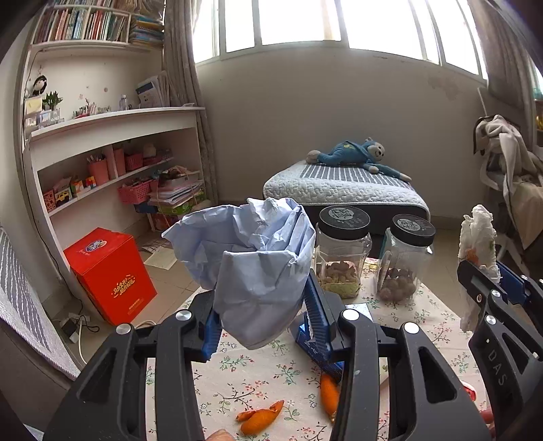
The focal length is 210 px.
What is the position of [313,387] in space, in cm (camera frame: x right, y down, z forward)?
(6.6, 23.4, 22.9)

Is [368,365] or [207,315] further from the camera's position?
[207,315]

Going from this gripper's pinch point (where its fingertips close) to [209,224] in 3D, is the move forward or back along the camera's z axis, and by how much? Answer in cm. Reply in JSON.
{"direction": "back", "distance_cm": 3.0}

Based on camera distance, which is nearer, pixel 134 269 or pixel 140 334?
pixel 140 334

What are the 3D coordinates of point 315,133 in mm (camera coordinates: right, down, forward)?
(272, -510, 1077)

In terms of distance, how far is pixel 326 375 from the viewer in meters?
0.24

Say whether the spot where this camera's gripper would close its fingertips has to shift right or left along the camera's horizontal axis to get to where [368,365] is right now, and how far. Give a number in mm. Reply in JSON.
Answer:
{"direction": "right", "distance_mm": 31}

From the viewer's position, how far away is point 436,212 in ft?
3.35

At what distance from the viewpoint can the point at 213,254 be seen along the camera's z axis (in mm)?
99

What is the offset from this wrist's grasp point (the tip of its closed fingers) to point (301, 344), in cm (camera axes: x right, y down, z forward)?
(5.5, 15.4, 15.9)

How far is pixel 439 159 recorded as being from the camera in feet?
2.91

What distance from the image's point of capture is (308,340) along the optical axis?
0.27 metres

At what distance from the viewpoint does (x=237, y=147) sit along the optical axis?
124.1 cm

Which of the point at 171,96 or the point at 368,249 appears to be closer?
the point at 368,249

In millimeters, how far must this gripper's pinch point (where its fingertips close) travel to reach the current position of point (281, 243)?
51

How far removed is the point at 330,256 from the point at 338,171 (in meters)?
0.54

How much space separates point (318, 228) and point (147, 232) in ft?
4.23

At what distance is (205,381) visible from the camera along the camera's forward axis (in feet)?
0.79

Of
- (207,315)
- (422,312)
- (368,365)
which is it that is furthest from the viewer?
(422,312)

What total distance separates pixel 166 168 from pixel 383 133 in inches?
53.91

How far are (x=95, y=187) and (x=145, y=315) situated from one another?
66.0 cm

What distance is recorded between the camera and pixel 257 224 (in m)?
0.09

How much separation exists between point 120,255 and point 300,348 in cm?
63.7

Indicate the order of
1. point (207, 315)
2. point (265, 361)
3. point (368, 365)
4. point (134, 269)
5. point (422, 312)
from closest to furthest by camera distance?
1. point (368, 365)
2. point (207, 315)
3. point (265, 361)
4. point (422, 312)
5. point (134, 269)

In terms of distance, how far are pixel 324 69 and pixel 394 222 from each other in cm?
102.1

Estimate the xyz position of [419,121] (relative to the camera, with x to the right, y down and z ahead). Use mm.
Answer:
(862, -585, 842)

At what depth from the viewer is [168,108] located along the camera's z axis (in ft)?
2.60
